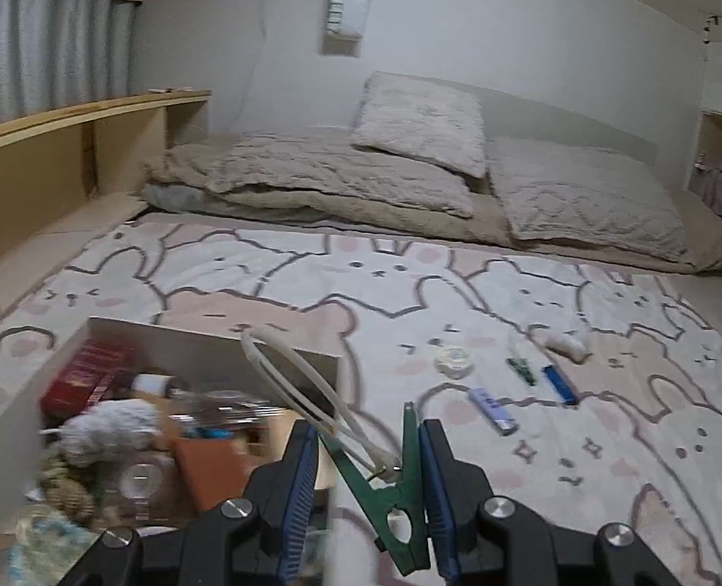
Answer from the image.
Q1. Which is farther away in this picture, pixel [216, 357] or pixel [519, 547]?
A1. pixel [216, 357]

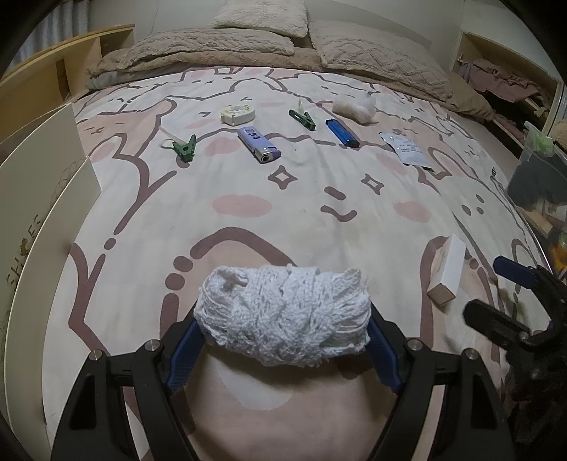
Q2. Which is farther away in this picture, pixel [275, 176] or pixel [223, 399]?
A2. pixel [275, 176]

